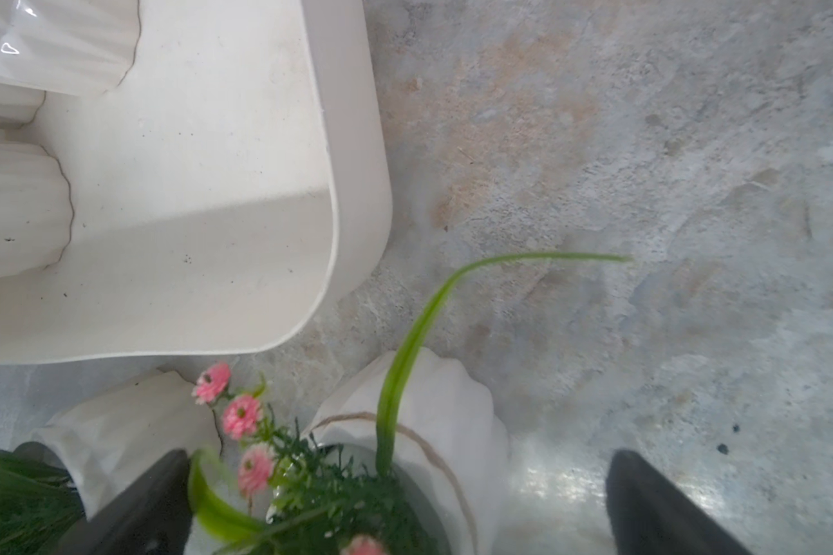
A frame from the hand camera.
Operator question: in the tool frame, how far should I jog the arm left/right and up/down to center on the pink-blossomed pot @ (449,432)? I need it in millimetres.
15mm to the right / 52mm down.
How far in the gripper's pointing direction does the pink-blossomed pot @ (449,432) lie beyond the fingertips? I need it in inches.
About 2.1in.
